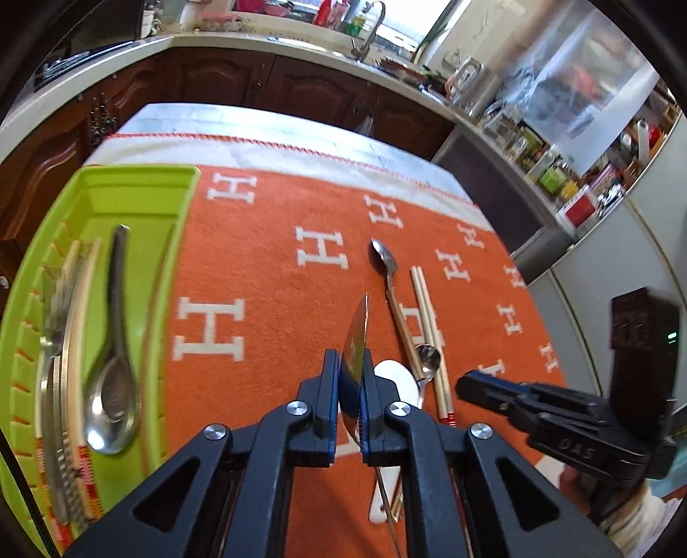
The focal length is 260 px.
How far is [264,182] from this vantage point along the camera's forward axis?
252mm

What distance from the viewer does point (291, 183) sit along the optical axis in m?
0.268

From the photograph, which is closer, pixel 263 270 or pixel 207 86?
pixel 263 270

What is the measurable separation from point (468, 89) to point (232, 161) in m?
1.125

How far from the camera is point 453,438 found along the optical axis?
6.8cm

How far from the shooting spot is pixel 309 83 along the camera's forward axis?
664mm

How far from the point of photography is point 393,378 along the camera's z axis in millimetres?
177

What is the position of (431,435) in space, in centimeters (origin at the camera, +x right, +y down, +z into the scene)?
(2.6, 4.2, 6.5)

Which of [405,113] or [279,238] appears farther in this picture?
[405,113]

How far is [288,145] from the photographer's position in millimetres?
312

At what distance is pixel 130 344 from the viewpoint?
12.2 centimetres

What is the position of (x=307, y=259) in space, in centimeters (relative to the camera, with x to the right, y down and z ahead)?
(-2.9, -2.7, 21.9)

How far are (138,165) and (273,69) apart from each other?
0.749m

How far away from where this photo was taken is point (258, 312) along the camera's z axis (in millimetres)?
175

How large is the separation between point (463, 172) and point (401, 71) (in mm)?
523

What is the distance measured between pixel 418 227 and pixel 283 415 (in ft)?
0.985

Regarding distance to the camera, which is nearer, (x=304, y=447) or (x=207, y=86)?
(x=304, y=447)

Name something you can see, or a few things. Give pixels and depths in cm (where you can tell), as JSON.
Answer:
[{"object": "tray", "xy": [142, 202], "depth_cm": 16.2}, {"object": "silver spoon", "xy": [112, 386]}]
